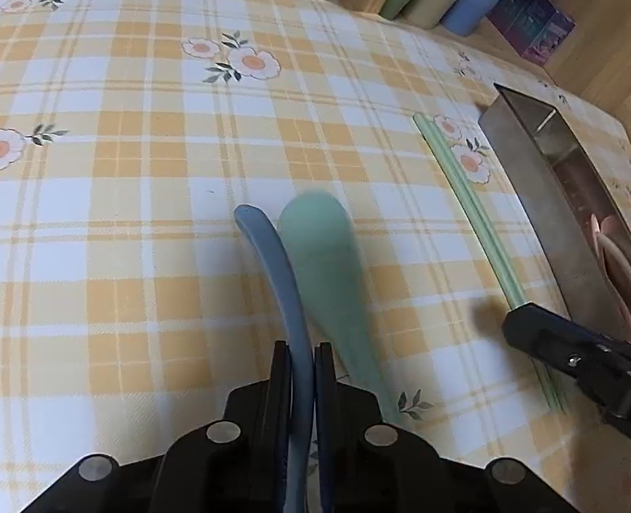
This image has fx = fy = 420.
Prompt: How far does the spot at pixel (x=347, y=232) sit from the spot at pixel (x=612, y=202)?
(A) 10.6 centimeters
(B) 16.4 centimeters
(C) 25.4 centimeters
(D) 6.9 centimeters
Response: (C)

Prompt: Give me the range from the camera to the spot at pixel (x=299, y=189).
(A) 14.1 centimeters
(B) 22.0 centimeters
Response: (B)

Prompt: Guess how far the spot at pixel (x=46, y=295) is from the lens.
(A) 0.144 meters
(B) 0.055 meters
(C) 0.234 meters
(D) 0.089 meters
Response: (A)

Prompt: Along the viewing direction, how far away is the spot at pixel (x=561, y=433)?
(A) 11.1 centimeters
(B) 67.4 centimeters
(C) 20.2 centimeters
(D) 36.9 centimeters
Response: (C)

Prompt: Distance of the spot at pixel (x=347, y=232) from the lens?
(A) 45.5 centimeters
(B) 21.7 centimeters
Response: (B)

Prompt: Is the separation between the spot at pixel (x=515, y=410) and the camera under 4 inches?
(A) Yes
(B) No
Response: (B)

